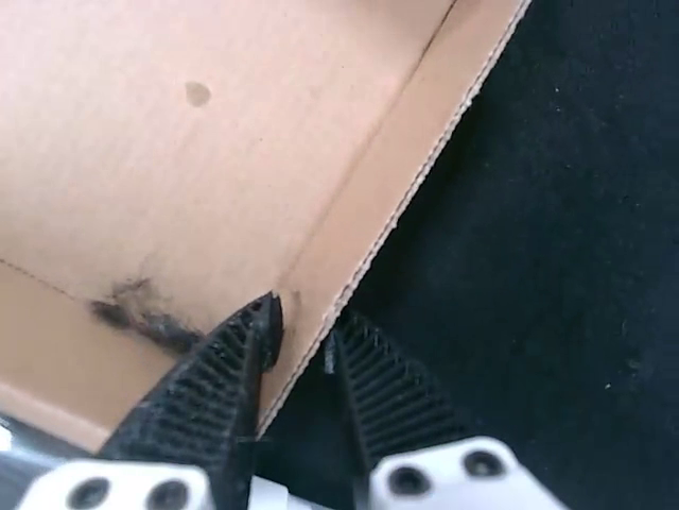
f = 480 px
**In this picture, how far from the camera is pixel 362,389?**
roughly 9.8 cm

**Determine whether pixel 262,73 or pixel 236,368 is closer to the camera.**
pixel 236,368

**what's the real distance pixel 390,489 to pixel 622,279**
roughly 14.8 cm

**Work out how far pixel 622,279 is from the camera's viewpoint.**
roughly 18.2 cm

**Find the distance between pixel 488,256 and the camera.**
roughly 17.0 cm

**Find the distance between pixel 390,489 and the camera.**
roughly 7.5 cm

